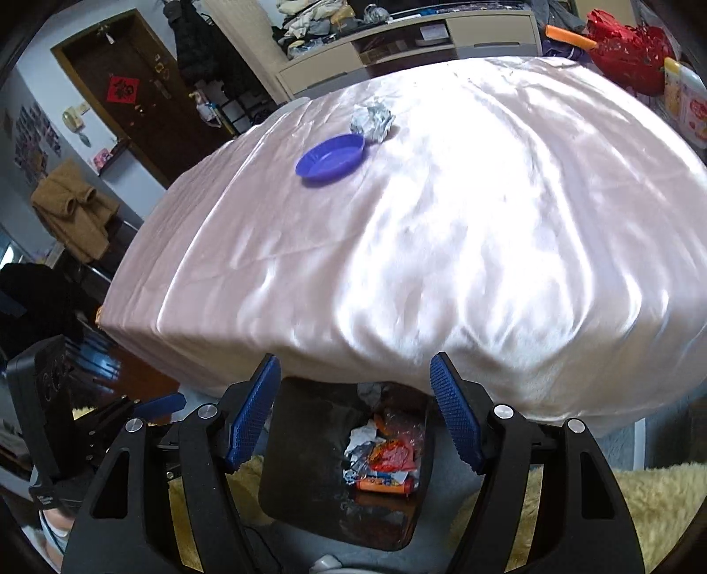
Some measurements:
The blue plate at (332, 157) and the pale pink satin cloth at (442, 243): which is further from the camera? The blue plate
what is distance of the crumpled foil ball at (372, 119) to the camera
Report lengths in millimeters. 242 millimeters
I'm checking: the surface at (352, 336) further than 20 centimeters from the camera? No
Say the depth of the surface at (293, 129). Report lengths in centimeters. 38.9 centimeters
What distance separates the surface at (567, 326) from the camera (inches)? 3.9 inches
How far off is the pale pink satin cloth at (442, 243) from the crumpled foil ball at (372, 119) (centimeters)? 17.8 centimeters
